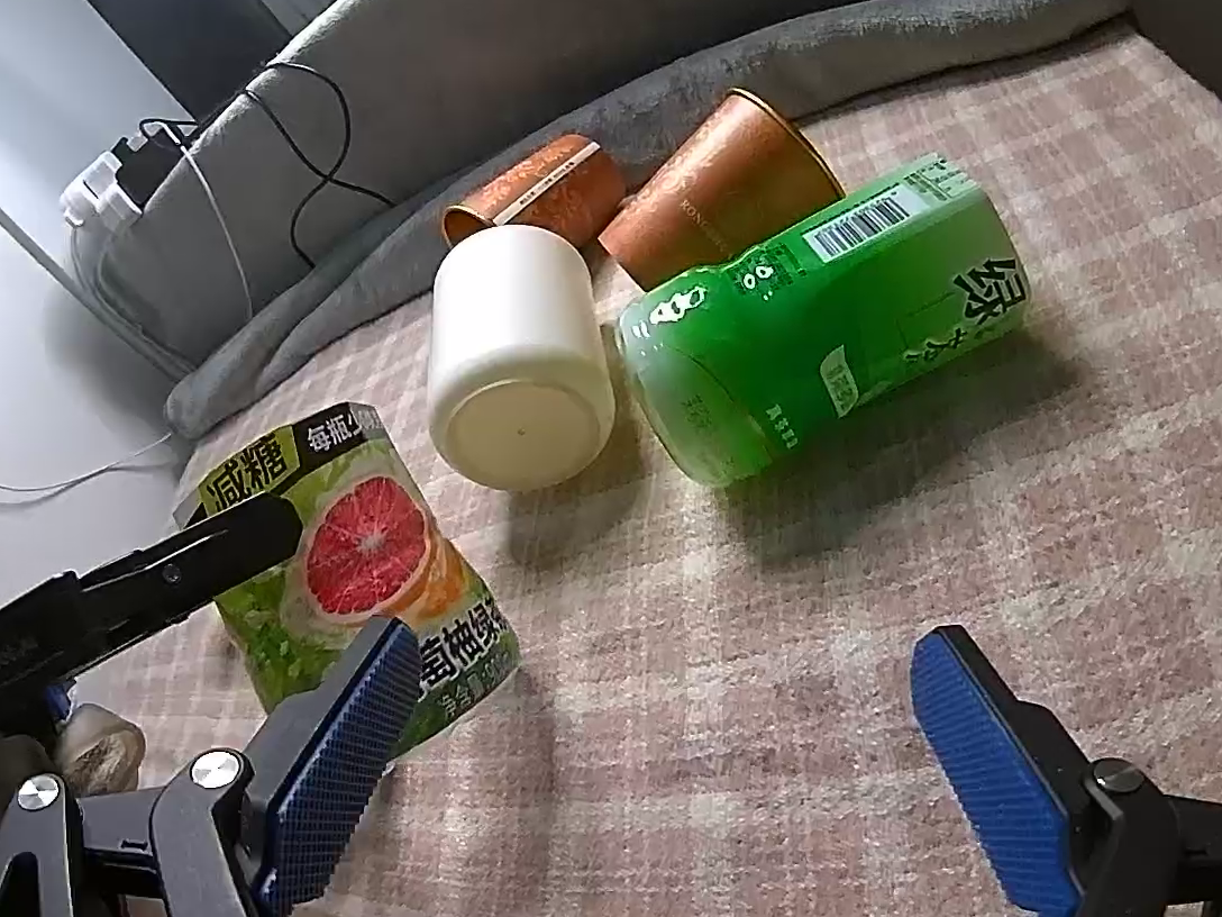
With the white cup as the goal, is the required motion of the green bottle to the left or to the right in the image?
left
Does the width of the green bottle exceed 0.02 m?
yes
